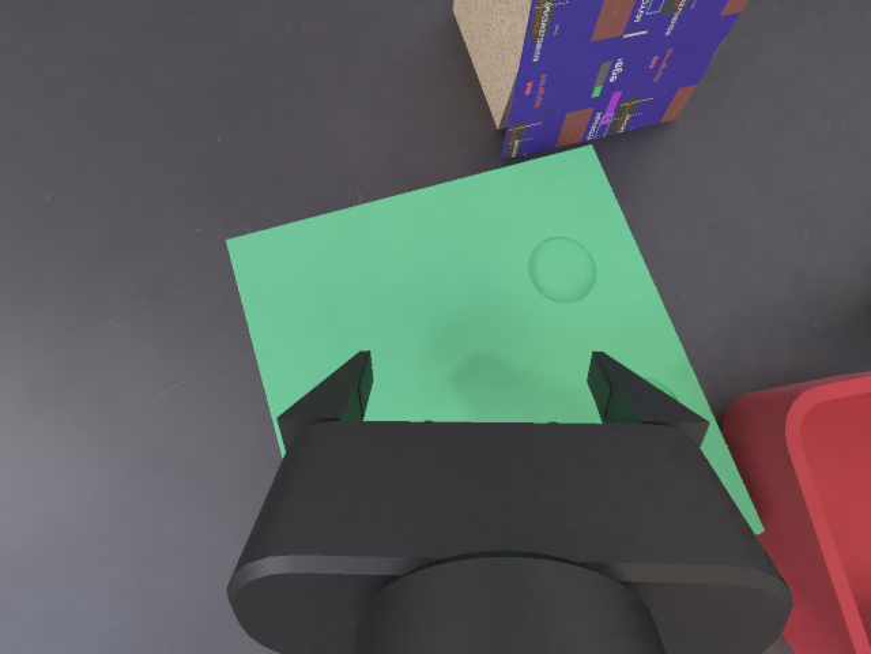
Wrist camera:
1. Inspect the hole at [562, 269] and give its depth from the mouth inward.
0.003 metres
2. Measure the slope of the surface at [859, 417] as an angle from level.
0°
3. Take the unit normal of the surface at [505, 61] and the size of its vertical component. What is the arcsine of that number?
0°
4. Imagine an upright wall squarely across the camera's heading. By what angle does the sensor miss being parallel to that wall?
76°
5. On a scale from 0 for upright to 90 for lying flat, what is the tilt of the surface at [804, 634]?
0°
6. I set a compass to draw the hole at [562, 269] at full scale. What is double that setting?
0.036 metres
